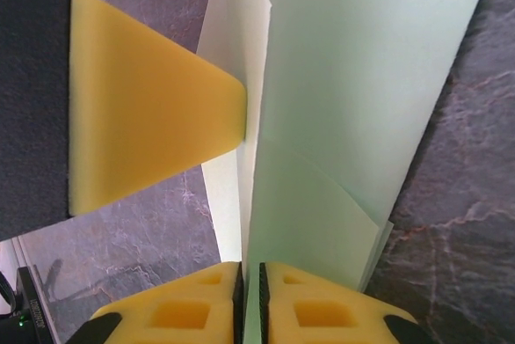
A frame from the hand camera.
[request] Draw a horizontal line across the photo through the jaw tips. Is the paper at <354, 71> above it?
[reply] yes
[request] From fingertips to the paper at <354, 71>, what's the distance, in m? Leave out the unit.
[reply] 0.059
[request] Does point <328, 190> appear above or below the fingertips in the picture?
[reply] above
